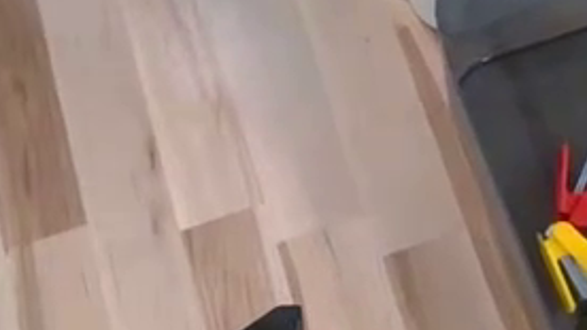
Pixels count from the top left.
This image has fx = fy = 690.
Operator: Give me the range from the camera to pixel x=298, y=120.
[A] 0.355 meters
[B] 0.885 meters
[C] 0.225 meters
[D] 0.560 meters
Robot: [A]
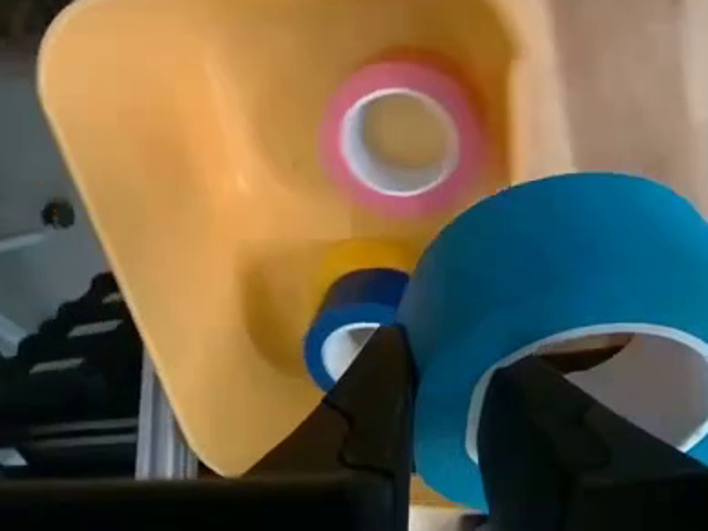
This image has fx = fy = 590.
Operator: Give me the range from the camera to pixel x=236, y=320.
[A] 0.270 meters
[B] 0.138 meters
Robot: [A]
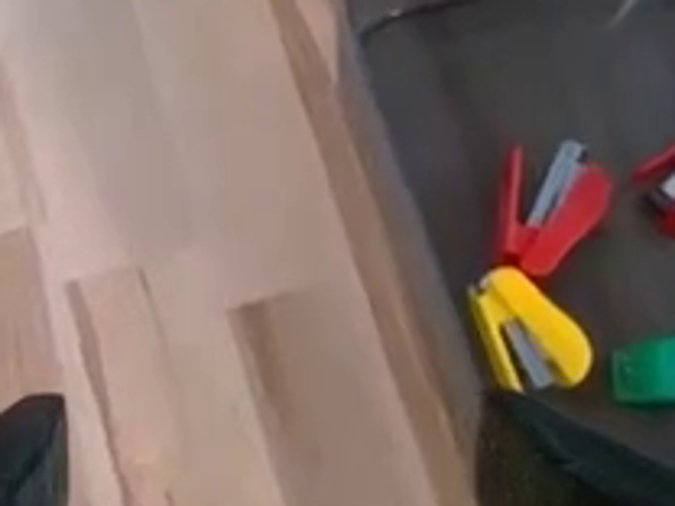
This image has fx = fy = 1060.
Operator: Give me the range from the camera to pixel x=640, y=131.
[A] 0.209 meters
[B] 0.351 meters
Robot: [B]
